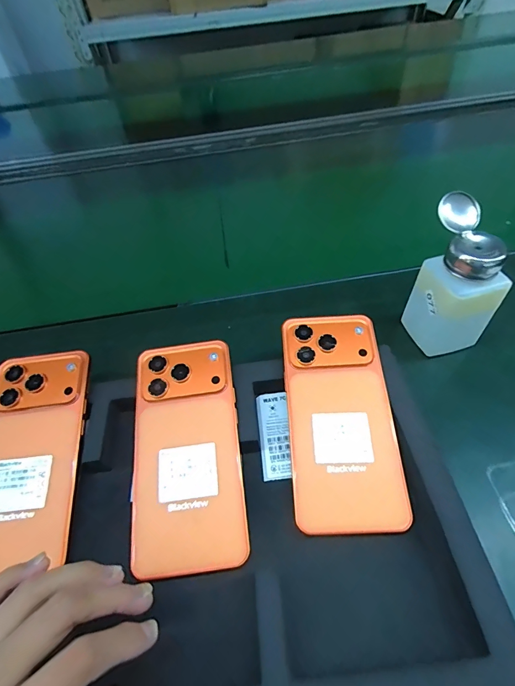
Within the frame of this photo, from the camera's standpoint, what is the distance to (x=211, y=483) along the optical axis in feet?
0.80

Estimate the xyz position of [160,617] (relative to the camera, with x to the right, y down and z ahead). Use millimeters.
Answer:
(-57, 163, 211)

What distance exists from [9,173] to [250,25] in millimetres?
1674

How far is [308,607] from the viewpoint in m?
0.21

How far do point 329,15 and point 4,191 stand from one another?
194.0 cm

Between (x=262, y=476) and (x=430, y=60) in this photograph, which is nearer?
(x=262, y=476)

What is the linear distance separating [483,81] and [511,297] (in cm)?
152.1

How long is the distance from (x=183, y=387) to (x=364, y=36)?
7.803 feet

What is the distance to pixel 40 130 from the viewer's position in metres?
1.18

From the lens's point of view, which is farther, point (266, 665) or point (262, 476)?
point (262, 476)

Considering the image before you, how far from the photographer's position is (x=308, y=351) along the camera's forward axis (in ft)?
0.93

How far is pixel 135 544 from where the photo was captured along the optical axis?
0.23m

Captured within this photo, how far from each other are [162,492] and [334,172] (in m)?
0.76

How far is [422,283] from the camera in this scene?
30.5 centimetres

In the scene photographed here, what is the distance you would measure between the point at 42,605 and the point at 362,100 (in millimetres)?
2308

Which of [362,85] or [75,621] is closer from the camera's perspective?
[75,621]

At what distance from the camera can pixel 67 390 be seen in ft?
0.92

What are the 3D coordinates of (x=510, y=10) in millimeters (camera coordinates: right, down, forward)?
(1244, -1638, 1749)

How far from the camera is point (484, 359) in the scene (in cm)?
32.4

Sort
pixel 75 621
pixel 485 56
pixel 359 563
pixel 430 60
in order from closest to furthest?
pixel 75 621
pixel 359 563
pixel 485 56
pixel 430 60

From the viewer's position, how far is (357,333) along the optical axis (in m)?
0.29

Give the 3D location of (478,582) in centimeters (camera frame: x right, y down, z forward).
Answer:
(12.5, 13.5, 20.0)

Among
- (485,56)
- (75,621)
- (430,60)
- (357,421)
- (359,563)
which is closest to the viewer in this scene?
(75,621)
